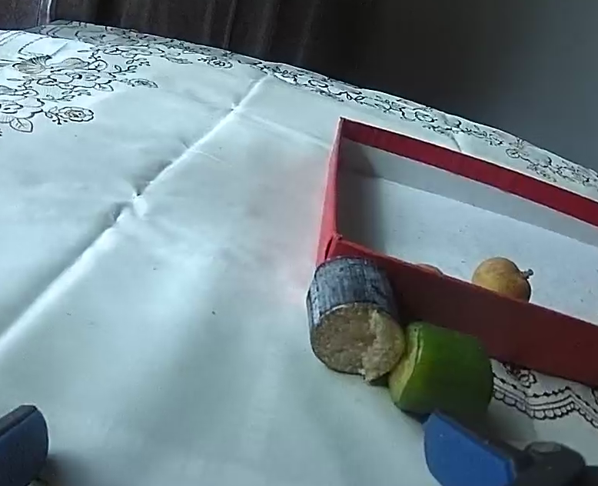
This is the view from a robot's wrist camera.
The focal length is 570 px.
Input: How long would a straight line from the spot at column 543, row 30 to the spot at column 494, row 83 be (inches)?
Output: roughly 6.8 in
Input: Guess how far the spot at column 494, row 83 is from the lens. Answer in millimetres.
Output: roughly 1213 mm
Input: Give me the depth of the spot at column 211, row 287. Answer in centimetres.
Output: roughly 23.8 cm
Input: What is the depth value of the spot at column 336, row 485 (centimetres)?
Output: roughly 16.5 cm
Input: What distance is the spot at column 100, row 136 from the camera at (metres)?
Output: roughly 0.346 m
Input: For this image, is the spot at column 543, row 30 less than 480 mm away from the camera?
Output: nope
